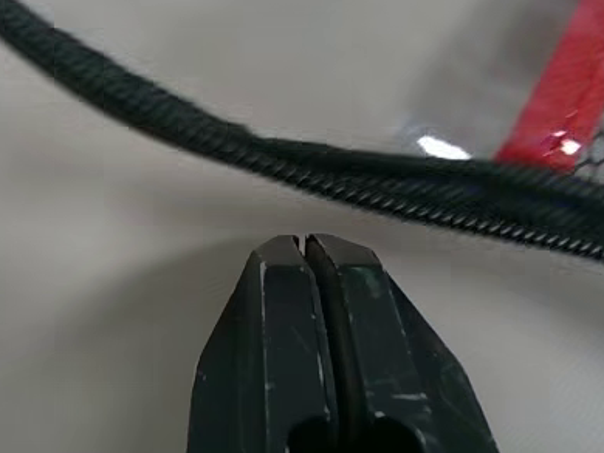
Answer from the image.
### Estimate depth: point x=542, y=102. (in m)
About 0.104 metres.

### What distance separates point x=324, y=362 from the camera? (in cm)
About 6.6 centimetres.

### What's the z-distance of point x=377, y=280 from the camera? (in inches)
About 3.0 inches.

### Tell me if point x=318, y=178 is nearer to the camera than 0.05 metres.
Nope.

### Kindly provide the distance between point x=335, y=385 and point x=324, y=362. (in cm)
About 0.3 centimetres.

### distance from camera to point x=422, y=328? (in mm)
About 74 millimetres.

